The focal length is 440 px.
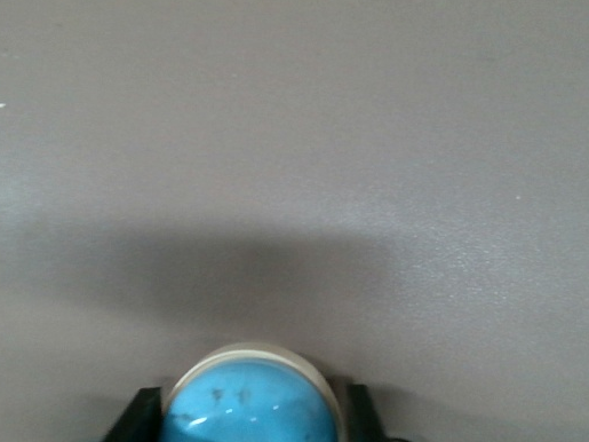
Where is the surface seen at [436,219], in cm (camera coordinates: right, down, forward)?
(5.0, 0.0, 15.8)

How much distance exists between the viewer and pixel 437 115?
0.162 m

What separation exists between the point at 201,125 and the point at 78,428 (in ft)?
0.406

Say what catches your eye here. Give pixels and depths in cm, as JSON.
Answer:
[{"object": "blue bell", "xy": [248, 431], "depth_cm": 12.0}]

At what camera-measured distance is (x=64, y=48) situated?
0.575 ft

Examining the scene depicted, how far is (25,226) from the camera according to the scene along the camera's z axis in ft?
0.556

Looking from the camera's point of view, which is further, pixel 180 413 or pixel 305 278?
pixel 305 278

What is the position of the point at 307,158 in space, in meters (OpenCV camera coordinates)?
(0.005, -0.023, 0.164)

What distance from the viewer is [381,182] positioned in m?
0.161

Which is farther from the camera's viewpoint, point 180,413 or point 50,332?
point 50,332

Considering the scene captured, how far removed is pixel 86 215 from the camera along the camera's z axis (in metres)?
0.168

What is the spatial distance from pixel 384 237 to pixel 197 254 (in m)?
0.069

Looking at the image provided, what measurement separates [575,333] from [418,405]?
59 mm

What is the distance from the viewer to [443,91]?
16.2 cm

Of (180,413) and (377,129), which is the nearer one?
(180,413)

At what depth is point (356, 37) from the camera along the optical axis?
16.7 cm

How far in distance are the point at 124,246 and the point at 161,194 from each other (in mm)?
25

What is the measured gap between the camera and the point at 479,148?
0.523 feet
